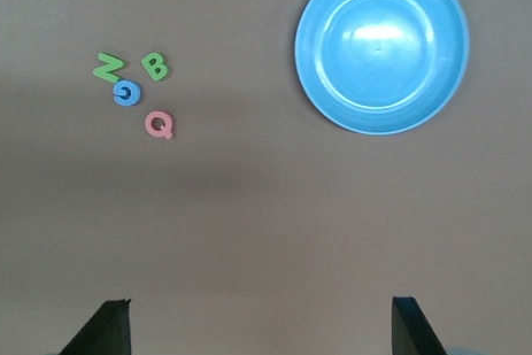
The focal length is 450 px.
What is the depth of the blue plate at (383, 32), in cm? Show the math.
Physical span ≈ 19.7 cm
Edge pixels: (295, 47), (468, 47)
Apparent span = 468 − 295 = 173 px
Depth = focal length × physical span ÷ apparent span = 450 × 19.7 ÷ 173 = 51.2 cm
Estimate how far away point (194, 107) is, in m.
0.55
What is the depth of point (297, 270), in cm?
59.3
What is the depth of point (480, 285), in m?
0.59
